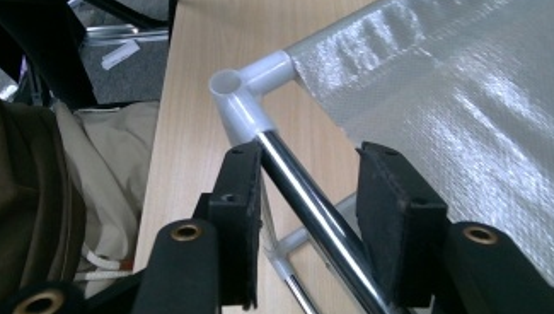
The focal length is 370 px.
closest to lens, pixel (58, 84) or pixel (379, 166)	Pixel (379, 166)
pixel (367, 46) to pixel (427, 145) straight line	2.0 inches
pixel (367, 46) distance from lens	6.5 inches
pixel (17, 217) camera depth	13.4 inches
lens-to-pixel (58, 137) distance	16.5 inches
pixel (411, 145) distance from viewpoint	6.4 inches
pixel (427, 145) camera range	6.4 inches
